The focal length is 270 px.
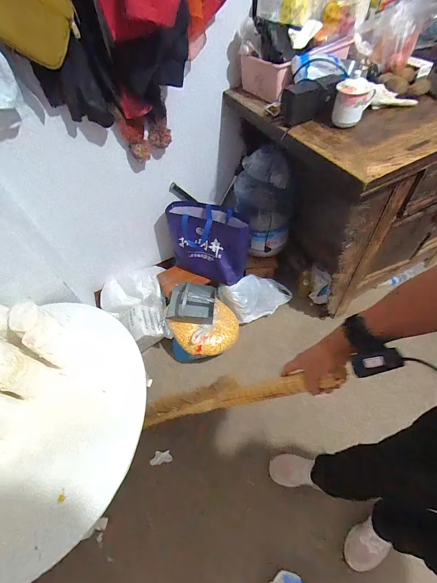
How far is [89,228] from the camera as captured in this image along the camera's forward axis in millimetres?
1171

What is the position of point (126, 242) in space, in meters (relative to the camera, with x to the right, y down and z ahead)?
(-0.436, -0.231, 1.289)

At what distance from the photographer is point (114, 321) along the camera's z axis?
1.01 metres

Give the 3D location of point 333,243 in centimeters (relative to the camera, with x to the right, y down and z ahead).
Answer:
(52.4, -21.9, 124.7)

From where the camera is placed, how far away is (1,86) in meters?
0.66

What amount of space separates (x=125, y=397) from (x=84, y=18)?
1.03 metres

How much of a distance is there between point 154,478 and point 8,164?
3.860 feet

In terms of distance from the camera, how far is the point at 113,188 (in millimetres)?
1085

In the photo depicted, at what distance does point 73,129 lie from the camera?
85.7 centimetres

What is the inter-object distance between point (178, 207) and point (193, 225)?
101 mm

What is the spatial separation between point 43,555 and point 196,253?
3.354 ft

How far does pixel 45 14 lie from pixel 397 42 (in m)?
0.99

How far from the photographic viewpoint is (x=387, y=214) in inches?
33.03

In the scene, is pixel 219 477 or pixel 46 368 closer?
pixel 46 368

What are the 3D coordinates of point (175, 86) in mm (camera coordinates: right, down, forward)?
(-128, -606, 811)

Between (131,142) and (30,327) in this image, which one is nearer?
(30,327)

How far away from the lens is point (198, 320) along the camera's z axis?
3.673 feet

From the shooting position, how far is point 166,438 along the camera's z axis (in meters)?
1.06

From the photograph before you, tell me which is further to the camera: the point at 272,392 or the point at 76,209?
the point at 76,209

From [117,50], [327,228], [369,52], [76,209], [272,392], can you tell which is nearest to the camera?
[272,392]

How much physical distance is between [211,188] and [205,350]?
0.70 metres

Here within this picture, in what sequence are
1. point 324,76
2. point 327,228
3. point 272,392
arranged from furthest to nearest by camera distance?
1. point 327,228
2. point 324,76
3. point 272,392

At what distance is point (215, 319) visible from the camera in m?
1.17
